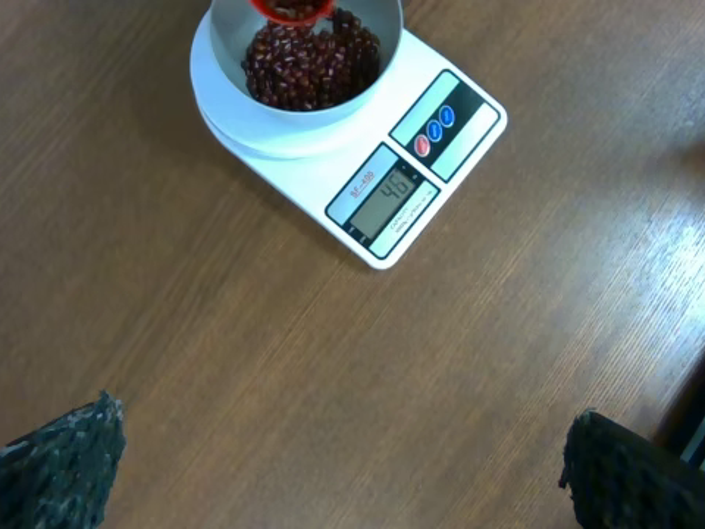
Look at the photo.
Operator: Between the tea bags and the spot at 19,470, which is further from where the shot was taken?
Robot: can't see any tea bags
Operator: Tell me the distance between the camera and the spot at 472,318.
Robot: 346 millimetres
Operator: Distance between the display at 392,197 and the spot at 97,318 please
Robot: 236 millimetres
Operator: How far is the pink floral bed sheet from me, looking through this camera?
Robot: not in frame
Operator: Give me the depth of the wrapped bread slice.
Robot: not visible
